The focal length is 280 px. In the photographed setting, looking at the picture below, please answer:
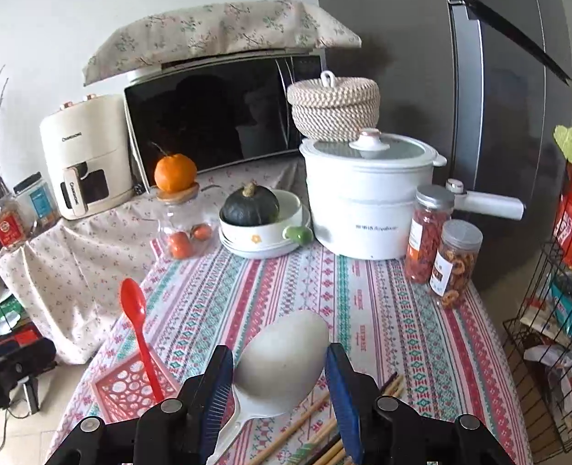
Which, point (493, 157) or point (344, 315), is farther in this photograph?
point (493, 157)

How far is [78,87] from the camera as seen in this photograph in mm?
609

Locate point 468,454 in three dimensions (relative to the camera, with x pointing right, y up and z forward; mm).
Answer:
(46, -51, 41)

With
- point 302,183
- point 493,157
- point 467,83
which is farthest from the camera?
point 302,183

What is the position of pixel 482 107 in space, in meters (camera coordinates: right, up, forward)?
(0.377, 0.263, 0.414)

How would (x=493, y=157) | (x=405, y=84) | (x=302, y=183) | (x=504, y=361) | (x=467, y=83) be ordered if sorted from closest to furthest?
1. (x=504, y=361)
2. (x=467, y=83)
3. (x=493, y=157)
4. (x=405, y=84)
5. (x=302, y=183)

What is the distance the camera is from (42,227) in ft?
1.772

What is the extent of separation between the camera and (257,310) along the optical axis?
393mm

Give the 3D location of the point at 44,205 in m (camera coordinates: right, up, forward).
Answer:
(-0.623, 0.105, 0.537)

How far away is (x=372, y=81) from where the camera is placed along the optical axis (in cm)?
43.8

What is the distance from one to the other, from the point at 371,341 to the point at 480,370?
15.2 cm

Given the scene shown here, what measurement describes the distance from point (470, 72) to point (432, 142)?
20.5 cm

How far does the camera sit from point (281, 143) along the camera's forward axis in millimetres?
659

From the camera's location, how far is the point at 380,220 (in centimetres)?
40.5

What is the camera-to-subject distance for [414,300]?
0.377 meters

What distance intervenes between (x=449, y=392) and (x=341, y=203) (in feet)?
0.976

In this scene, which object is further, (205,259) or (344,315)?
(205,259)

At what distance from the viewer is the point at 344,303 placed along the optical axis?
1.277 feet

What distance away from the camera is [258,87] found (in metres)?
0.572

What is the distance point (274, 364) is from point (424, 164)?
1.185 ft

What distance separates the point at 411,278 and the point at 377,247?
0.075m

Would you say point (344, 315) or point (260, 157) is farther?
point (260, 157)

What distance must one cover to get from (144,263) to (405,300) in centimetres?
62.9
